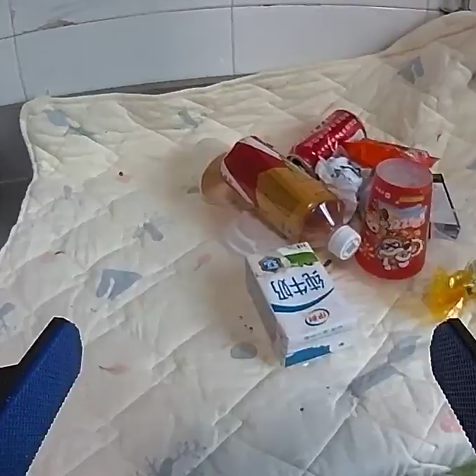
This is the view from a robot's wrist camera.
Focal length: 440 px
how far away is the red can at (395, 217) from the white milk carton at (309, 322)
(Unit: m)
0.128 m.
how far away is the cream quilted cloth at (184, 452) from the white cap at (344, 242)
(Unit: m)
0.234 m.
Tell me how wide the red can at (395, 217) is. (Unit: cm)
6.4 cm.
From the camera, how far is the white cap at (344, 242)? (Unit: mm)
400 mm.
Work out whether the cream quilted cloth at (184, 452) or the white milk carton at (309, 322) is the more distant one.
The white milk carton.
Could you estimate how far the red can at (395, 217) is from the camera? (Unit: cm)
38.5 cm.
